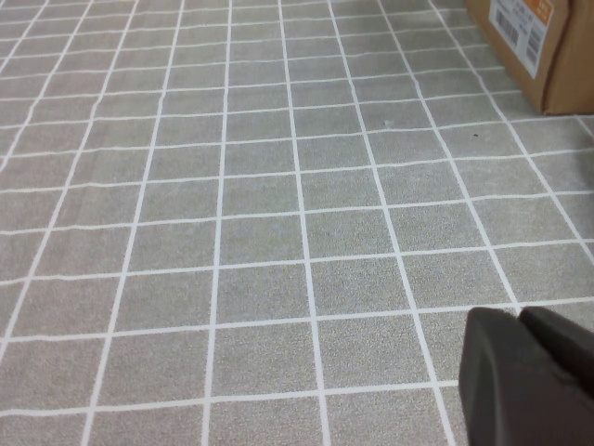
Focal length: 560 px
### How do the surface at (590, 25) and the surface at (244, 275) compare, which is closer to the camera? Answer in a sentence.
Of the surface at (244, 275) and the surface at (590, 25), the one nearer the lens is the surface at (244, 275).

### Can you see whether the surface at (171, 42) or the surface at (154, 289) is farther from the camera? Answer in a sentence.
Between the surface at (171, 42) and the surface at (154, 289), the more distant from the lens is the surface at (171, 42).

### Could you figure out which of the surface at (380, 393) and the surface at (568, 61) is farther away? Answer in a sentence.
From the camera's viewpoint, the farther of the surface at (380, 393) and the surface at (568, 61) is the surface at (568, 61).

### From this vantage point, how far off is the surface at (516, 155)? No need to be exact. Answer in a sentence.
From the look of it, the surface at (516, 155) is 0.36 m from the camera.

